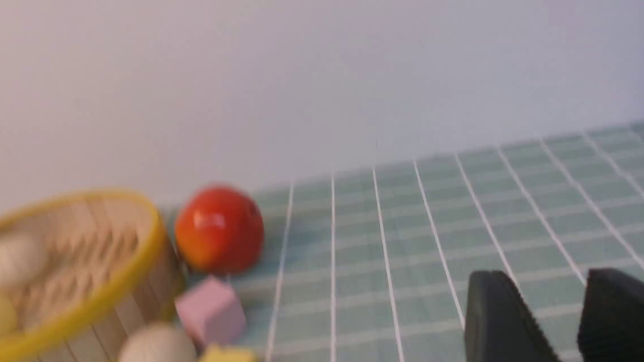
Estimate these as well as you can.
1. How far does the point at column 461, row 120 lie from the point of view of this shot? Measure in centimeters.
58.5 centimeters, roughly.
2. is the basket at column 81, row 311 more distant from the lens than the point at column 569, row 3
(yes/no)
no
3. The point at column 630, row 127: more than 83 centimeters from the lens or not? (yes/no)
no
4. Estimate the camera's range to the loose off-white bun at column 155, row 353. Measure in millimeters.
That's 356 millimeters.
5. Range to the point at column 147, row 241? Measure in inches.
Estimated at 16.6 inches.
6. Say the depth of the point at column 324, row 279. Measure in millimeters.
The depth is 445 millimeters.
